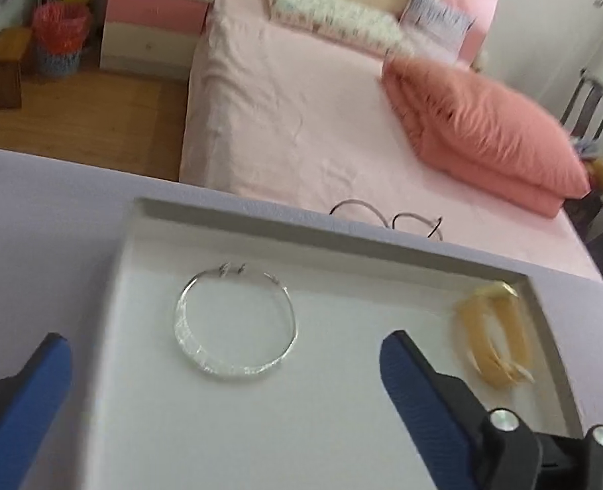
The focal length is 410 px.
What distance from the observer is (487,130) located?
1036mm

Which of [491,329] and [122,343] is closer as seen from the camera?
[122,343]

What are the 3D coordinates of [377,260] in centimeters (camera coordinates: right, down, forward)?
(5.3, 1.1, 27.8)

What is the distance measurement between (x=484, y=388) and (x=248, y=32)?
1.359m

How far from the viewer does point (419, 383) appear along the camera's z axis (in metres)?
0.093

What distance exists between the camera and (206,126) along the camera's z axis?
0.940 metres

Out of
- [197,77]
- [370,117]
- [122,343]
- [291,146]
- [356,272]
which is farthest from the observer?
[197,77]

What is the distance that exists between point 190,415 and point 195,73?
140.3 centimetres

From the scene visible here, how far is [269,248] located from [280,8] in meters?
1.483

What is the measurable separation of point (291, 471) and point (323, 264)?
5.20 inches

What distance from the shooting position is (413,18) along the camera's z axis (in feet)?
5.865

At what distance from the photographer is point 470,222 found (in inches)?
40.73

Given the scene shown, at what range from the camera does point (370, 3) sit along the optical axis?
1.793 meters

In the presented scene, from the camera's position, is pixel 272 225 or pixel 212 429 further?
pixel 272 225

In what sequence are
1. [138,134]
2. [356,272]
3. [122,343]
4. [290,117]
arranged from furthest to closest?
[138,134] > [290,117] > [356,272] > [122,343]

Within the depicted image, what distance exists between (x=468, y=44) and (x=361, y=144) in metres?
1.517

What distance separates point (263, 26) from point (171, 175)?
25.97 inches

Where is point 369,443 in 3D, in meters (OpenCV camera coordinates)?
(0.042, 0.111, 0.209)

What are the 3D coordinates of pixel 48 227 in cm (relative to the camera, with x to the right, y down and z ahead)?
(-15.1, -1.0, 21.1)

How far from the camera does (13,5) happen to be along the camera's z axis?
1190 millimetres

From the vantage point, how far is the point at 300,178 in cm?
84.5

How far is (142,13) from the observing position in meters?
1.414

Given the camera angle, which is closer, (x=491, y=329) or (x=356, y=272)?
(x=356, y=272)
